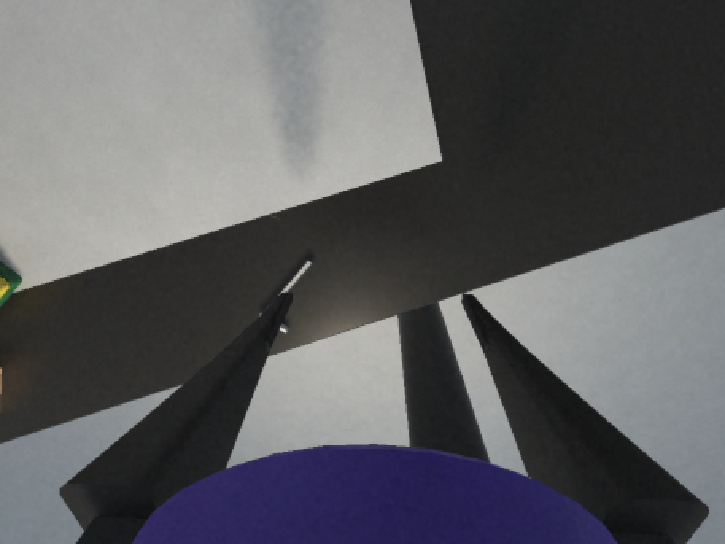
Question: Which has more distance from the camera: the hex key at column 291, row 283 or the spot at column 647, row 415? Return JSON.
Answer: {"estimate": "spot at column 647, row 415"}

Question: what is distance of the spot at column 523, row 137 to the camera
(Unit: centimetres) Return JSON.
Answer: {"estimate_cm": 14.0}

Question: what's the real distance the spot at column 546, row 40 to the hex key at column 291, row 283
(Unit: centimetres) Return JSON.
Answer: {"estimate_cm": 15.6}

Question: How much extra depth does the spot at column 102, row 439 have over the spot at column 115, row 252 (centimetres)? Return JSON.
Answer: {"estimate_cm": 130.3}

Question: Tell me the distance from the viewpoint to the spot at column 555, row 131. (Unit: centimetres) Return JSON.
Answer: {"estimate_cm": 13.9}

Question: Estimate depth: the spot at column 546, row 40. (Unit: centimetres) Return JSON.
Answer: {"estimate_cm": 12.5}

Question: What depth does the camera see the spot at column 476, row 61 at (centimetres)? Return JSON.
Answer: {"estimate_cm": 12.9}

